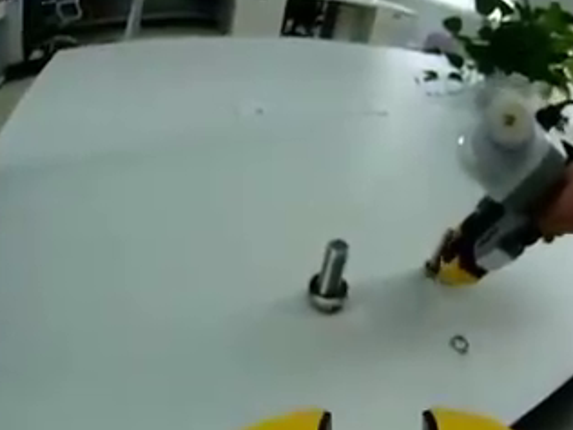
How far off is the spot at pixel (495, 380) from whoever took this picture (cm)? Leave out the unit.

28

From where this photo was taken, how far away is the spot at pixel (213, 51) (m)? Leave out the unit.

0.95

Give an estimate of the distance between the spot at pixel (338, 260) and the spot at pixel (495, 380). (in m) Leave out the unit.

0.18

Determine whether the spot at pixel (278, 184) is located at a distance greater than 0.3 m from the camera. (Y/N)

Y

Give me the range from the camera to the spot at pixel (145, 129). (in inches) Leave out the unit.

23

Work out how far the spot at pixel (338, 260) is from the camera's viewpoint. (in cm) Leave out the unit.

31

